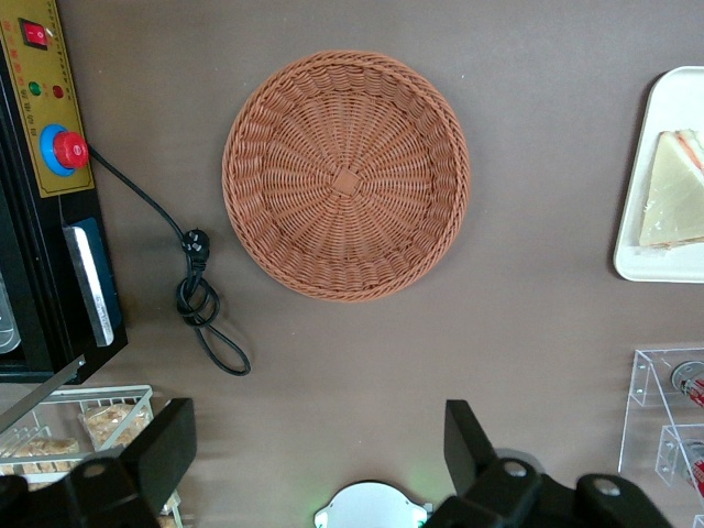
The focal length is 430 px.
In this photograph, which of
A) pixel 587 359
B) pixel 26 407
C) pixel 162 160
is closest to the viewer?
pixel 26 407

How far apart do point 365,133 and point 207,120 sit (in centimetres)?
20.2

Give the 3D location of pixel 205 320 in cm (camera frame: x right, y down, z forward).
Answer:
(-21.7, 7.3, 61.6)

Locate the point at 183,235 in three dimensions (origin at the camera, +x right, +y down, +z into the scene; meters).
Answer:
(-0.231, -0.046, 0.573)

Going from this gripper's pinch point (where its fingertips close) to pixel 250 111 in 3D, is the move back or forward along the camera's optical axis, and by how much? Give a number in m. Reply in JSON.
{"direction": "forward", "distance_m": 0.320}

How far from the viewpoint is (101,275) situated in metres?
0.538

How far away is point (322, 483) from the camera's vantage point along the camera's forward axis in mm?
707

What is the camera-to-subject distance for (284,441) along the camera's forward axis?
684mm

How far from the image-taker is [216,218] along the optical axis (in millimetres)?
576

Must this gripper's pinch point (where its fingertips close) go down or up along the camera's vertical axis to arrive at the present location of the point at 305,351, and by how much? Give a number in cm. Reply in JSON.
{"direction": "down", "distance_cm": 6.9}

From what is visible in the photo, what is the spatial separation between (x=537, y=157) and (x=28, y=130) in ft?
1.903

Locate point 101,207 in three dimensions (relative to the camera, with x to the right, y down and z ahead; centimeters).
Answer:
(-34.3, -8.5, 57.5)

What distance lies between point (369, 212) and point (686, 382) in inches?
20.02

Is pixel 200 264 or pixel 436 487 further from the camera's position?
pixel 436 487

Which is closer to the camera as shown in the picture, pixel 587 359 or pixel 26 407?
pixel 26 407

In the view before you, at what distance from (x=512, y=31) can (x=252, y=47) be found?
0.308 metres

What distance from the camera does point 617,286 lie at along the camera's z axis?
0.589 meters

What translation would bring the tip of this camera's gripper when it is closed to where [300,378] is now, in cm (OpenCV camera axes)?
(-7.0, 11.3, 48.5)

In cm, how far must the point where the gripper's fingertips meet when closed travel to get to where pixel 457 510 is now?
8.6

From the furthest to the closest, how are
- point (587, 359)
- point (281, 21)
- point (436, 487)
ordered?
1. point (436, 487)
2. point (587, 359)
3. point (281, 21)

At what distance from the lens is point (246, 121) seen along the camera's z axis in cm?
48.8

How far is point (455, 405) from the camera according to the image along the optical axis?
0.456 feet

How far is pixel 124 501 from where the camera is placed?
0.092m

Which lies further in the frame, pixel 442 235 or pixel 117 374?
pixel 117 374

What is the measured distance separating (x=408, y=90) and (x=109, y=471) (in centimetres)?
46.4

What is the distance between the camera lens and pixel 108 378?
65.7cm

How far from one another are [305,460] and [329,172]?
0.464 meters
